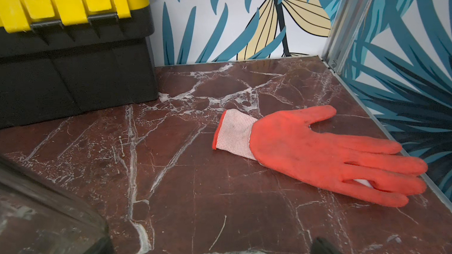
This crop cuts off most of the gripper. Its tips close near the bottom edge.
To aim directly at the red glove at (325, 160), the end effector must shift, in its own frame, down.
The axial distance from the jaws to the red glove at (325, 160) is 13.2 cm.
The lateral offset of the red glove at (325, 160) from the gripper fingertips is 13.1 cm to the right.
